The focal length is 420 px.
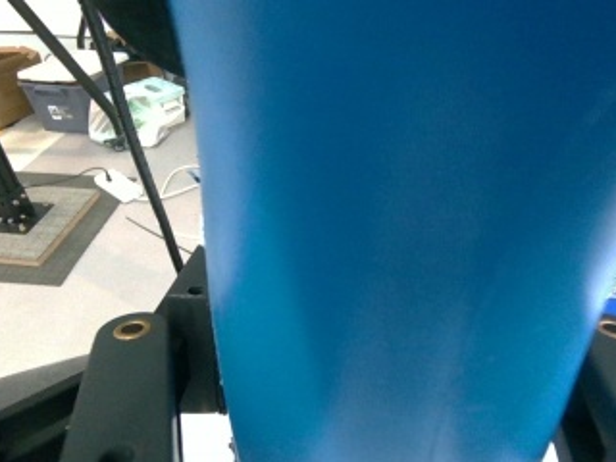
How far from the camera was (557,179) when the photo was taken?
4.1 centimetres

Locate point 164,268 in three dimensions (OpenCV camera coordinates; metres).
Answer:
(-0.464, 0.122, 1.352)

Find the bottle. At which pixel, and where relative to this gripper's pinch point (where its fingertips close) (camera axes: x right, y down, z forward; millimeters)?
[436,210], offset (5, -8, -70)

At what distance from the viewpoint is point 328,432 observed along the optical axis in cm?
6.1

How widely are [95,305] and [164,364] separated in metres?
1.320

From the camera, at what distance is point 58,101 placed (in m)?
2.078

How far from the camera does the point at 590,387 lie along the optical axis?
0.066 metres

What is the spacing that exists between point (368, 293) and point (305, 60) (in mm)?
26

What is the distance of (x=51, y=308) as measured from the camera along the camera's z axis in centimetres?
120.8

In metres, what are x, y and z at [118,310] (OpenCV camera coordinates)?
(-0.551, 0.232, 1.210)

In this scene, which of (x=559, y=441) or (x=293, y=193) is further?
(x=559, y=441)

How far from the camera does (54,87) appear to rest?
2035 mm

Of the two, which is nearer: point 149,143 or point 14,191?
point 14,191

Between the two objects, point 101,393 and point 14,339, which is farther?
point 14,339

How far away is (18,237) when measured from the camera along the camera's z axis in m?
1.440

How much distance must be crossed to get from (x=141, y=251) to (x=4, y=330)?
43.7 centimetres

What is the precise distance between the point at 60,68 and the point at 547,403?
2658mm

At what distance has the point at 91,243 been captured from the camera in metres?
1.439
